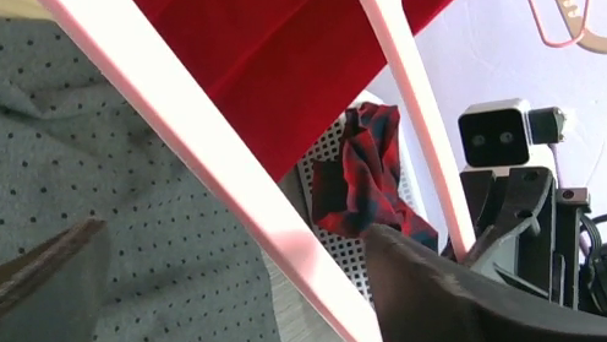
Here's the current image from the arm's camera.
Query: Give me the fingertip distance to the skirt at (37, 148). I need it in m. No need to be exact. Tell me briefly.
Result: Measured from the fingertips, the skirt at (37, 148) is 0.24 m away.
Query: Give me the fingertip distance to the bar at (158, 112). I need it in m. No need to be exact. Tell me briefly.
Result: Measured from the fingertips, the bar at (158, 112) is 0.05 m away.
